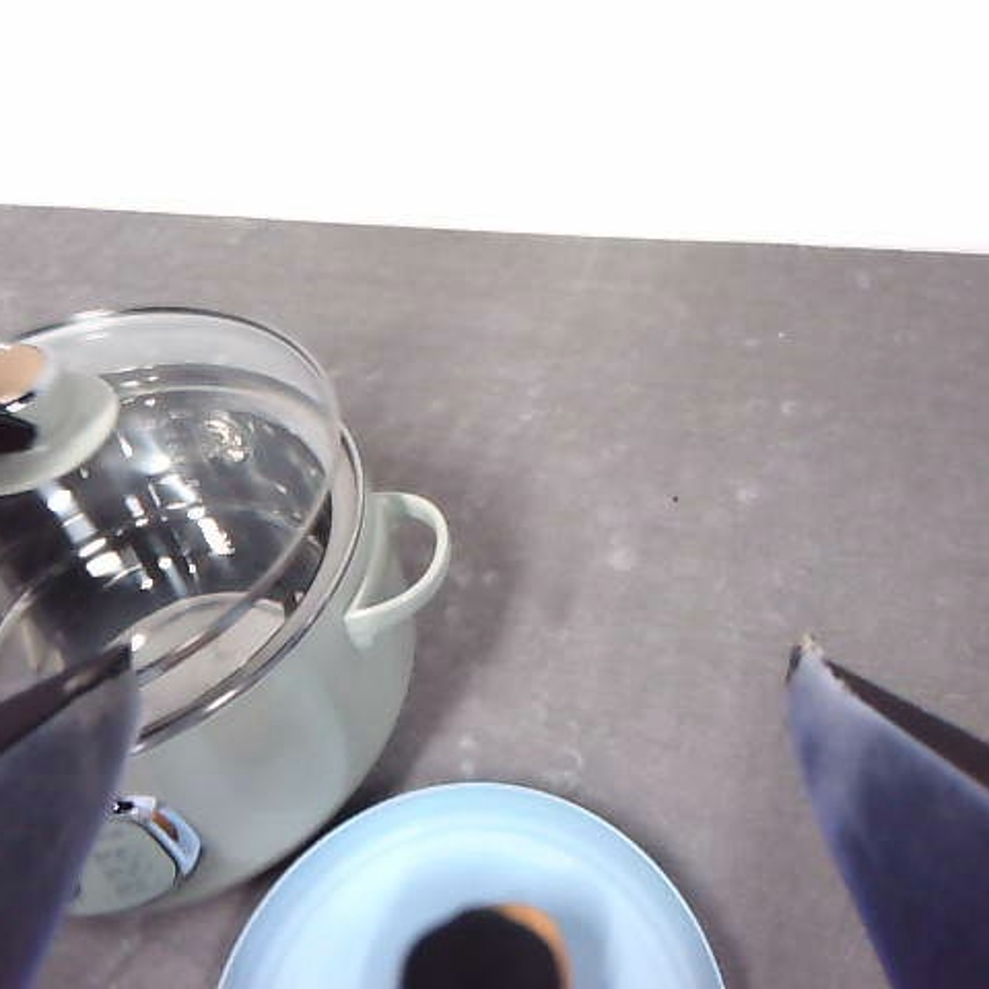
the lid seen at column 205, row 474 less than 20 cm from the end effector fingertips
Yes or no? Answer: No.
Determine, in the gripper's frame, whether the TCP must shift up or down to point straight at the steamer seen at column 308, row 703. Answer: Down.
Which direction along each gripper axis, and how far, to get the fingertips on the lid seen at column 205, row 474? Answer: Left 13.7 cm, then down 9.7 cm, then forward 34.7 cm.
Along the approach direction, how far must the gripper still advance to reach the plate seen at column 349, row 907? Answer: Approx. 19.6 cm.
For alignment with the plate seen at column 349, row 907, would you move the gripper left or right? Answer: Left.
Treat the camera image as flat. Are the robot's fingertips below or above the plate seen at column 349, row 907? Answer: Above.
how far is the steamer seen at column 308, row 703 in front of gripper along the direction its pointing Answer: Approx. 19.8 cm.
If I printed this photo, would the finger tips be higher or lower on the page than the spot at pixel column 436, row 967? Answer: Higher.
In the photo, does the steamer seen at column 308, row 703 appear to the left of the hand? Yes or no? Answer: Yes.
